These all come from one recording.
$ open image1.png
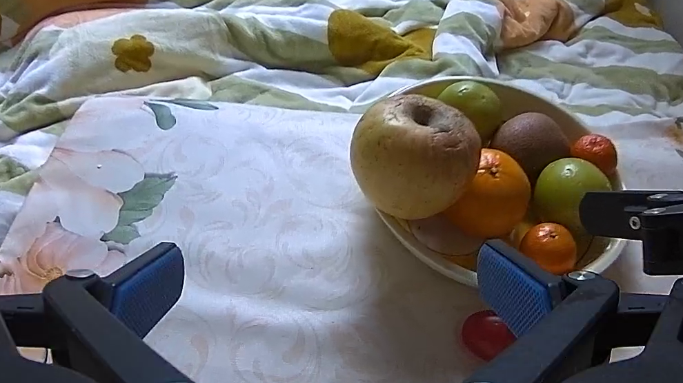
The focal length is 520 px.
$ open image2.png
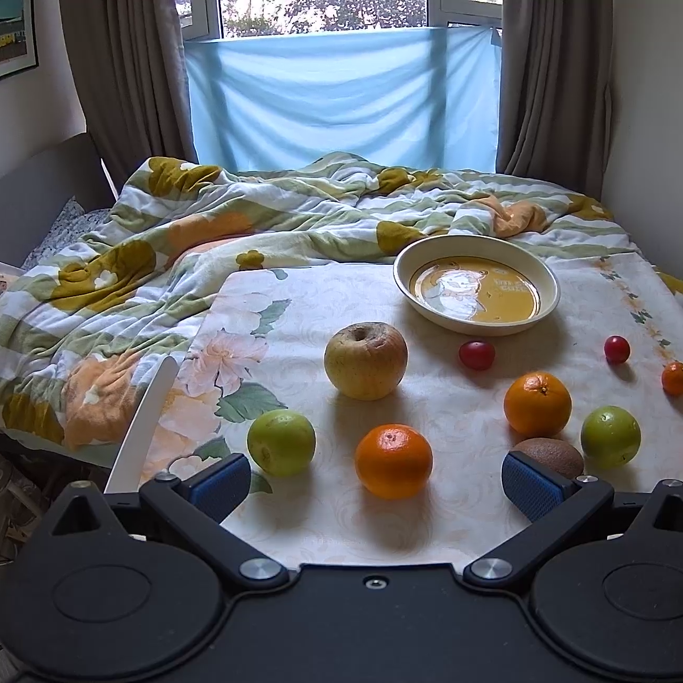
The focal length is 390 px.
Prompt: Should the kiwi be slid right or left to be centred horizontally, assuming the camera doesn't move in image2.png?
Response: left

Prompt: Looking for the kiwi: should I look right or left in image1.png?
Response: right

